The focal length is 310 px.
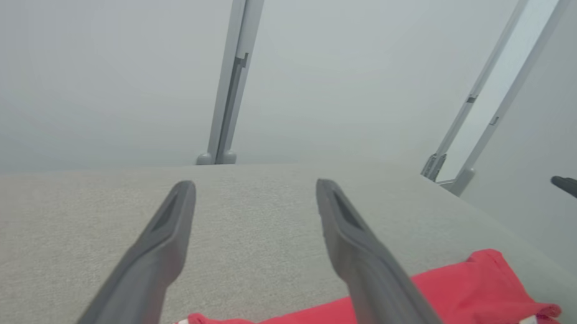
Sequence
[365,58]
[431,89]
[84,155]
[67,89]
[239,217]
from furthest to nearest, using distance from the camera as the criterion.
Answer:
[431,89] > [365,58] > [84,155] > [67,89] > [239,217]

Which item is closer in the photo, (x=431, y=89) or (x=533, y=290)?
(x=533, y=290)

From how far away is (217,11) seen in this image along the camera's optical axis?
621 millimetres

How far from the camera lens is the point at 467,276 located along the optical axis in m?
0.37

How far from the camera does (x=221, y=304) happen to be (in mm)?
257

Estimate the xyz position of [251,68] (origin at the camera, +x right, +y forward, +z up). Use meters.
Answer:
(-0.089, 0.736, 0.226)

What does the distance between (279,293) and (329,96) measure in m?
0.70

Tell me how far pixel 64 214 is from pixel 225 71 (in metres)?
0.49

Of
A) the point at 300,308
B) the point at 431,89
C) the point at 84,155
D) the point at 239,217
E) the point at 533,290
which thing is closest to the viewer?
the point at 300,308

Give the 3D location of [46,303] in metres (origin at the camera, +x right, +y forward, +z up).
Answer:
(-0.183, 0.210, -0.108)

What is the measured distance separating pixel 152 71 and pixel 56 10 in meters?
0.19

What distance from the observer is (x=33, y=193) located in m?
0.31

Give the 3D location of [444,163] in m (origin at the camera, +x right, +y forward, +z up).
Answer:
(0.655, 1.337, -0.005)

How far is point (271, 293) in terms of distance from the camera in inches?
11.10

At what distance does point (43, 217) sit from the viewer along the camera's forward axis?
0.929 ft

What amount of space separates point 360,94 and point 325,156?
0.709 feet

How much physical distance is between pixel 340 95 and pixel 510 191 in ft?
2.35

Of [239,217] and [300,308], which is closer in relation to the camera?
[300,308]

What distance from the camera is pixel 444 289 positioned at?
1.137 ft

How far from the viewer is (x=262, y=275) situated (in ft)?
0.98

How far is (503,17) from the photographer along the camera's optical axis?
107.7 cm

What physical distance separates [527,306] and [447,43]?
89.5 cm
